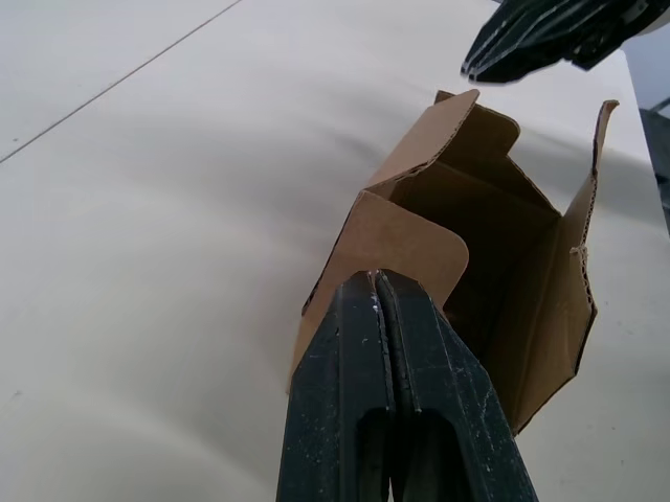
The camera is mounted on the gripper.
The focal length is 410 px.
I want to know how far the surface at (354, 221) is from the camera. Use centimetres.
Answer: 11.1
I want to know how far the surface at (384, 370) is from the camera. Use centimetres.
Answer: 6.1
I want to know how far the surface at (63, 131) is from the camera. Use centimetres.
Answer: 23.8
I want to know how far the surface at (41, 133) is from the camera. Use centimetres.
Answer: 23.3
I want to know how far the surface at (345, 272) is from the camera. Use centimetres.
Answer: 10.9
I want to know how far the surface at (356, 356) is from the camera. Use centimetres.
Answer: 6.3
